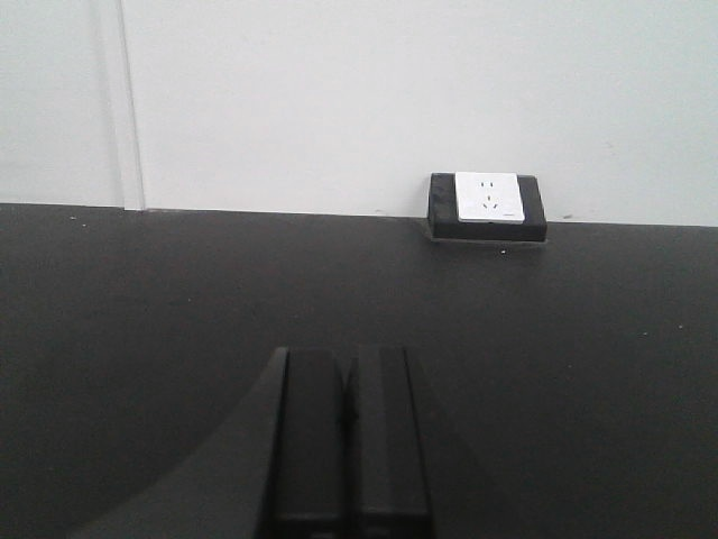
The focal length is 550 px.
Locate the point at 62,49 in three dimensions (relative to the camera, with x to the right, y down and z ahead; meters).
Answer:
(-0.375, -0.259, 0.740)

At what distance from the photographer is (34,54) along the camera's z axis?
29.24 inches

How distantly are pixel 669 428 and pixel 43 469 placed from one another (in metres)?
0.41

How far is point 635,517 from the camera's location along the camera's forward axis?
31.9 cm

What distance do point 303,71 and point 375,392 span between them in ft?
2.29

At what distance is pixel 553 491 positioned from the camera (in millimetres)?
336

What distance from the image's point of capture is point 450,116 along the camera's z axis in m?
0.76

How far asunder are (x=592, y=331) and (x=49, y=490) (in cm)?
45.1

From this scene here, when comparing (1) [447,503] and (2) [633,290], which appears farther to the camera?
(2) [633,290]

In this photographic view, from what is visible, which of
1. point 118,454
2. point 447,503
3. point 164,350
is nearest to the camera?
point 447,503

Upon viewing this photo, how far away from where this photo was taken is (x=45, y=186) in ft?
2.69

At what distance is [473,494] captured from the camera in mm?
76

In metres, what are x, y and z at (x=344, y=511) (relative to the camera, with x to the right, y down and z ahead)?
(0.000, 0.036, 0.075)

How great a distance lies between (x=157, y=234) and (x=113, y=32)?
0.27 meters

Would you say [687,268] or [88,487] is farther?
[687,268]

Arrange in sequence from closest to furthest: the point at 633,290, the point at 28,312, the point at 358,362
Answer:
the point at 358,362 → the point at 28,312 → the point at 633,290

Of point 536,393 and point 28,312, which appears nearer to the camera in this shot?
point 536,393

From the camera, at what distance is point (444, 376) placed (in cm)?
44.4

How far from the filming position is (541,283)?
2.024 ft

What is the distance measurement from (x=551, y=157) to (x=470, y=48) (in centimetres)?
18.9

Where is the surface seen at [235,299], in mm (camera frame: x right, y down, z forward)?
(-112, 54, 562)

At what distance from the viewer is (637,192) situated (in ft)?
2.60

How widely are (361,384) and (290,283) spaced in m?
0.51
